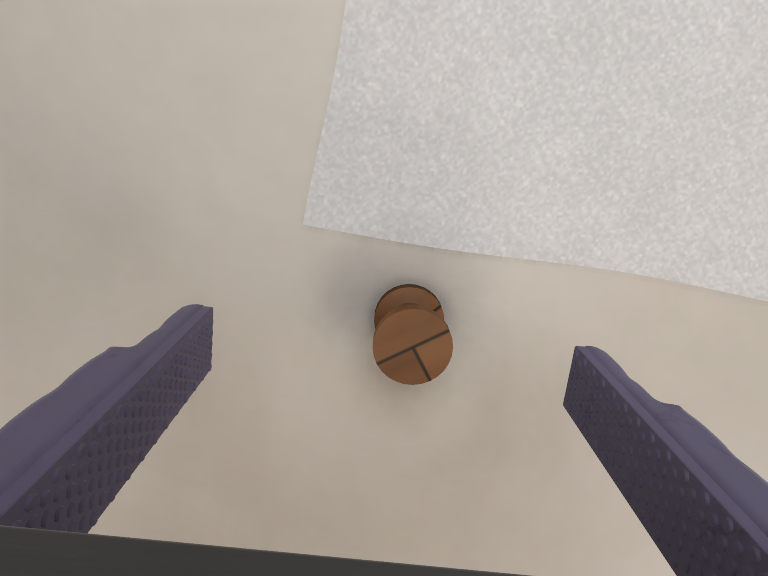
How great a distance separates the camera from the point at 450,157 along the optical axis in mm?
247

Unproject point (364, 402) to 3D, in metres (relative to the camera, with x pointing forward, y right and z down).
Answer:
(0.277, -0.009, 0.056)

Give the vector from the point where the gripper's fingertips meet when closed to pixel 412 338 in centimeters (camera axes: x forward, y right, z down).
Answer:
(2.0, 0.8, -0.5)

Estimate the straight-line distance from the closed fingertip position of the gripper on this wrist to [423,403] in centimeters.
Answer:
7.9

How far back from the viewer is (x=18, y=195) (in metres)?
0.252

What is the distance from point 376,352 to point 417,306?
25 millimetres

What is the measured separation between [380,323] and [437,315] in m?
0.023

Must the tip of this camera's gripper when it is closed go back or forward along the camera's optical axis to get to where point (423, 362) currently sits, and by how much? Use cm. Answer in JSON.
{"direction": "forward", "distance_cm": 2.2}

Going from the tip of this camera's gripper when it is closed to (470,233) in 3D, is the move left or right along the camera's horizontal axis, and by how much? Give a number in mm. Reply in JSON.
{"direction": "right", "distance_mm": 36}

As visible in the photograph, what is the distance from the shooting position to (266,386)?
275 mm

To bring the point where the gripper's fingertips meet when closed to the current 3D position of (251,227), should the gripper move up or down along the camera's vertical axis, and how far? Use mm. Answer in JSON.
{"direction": "up", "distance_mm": 52}

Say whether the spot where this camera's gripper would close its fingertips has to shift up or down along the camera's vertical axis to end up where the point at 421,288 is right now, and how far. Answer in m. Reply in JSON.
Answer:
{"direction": "up", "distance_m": 0.025}

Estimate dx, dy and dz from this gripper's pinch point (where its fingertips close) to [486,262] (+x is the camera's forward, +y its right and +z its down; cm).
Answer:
(5.3, 4.4, -3.7)

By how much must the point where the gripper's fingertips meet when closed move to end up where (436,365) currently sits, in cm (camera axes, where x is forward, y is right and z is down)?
(2.3, 1.8, 0.6)

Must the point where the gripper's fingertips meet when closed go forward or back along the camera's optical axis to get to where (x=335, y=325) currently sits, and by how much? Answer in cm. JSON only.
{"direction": "forward", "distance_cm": 6.1}

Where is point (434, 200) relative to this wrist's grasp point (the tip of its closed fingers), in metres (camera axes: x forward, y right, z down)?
(0.045, 0.019, -0.063)

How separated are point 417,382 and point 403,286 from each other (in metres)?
0.048

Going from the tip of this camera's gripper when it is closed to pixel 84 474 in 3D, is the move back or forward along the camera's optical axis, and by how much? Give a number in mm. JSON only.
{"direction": "back", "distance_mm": 92}

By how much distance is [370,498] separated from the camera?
0.954ft

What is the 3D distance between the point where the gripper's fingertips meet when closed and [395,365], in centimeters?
2.4
